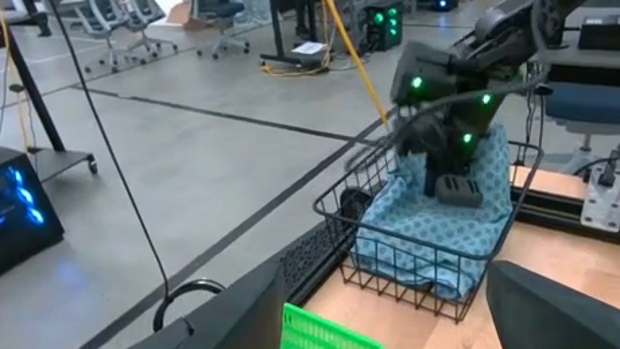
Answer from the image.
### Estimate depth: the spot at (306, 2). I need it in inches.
180.6

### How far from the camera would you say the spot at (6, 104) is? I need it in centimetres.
388.7

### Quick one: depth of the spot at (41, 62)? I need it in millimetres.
4795

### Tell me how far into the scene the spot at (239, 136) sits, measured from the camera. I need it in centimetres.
322.8

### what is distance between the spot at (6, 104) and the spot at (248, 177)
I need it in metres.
2.553

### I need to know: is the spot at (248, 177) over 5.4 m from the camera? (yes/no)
No

